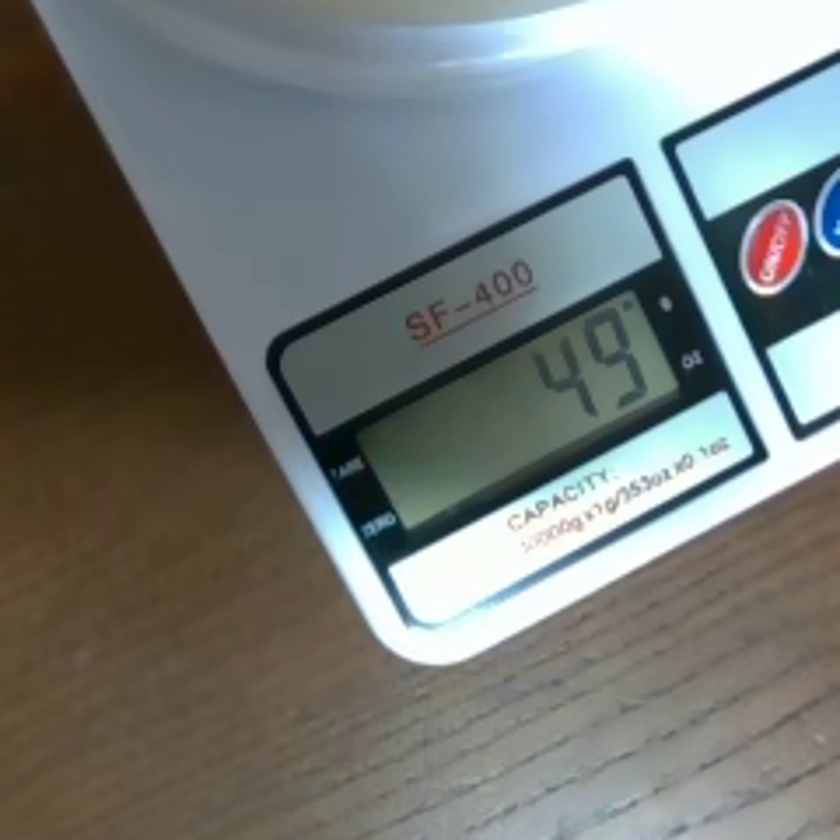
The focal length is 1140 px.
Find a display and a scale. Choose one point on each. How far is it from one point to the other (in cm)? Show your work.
Display: at (586, 372), depth ≈ 18.9 cm
Scale: at (610, 246), depth ≈ 18.6 cm
Offset in the image plane ≈ 2.1 cm
Depth offset = 18.9 - 18.6 = 0.3 cm
Distance = sqrt(offset in the image plane^2 + depth offset^2) = sqrt(2.1^2 + 0.3^2) = 2.1 cm
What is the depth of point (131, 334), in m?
0.198
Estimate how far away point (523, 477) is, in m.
0.190
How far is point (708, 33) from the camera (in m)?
0.186
